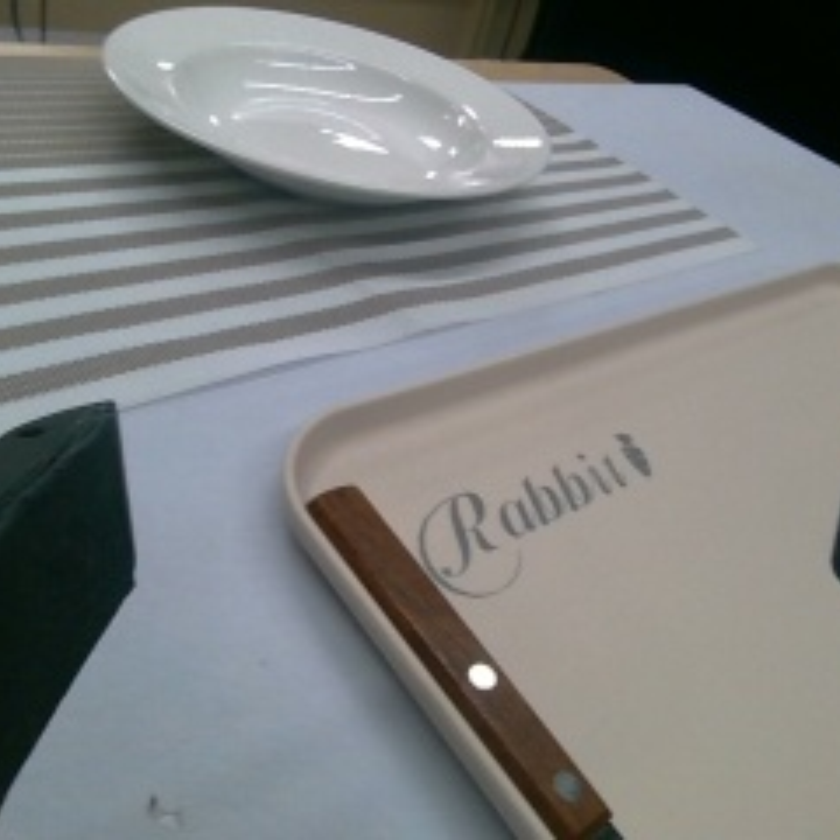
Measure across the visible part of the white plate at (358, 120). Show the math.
True size ~ 20.1 cm
Edge pixels: (103, 54), (541, 163)
Size in the image = sqrt((541 - 103)**2 + (163 - 54)**2) = 451 px
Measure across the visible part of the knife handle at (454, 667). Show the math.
True size ~ 1.3 cm
Edge pixels: (435, 682), (480, 648)
Size in the image = sqrt((480 - 435)**2 + (682 - 648)**2) = 56 px
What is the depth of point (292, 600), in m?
0.184
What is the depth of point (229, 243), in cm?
30.0
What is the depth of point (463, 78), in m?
0.429
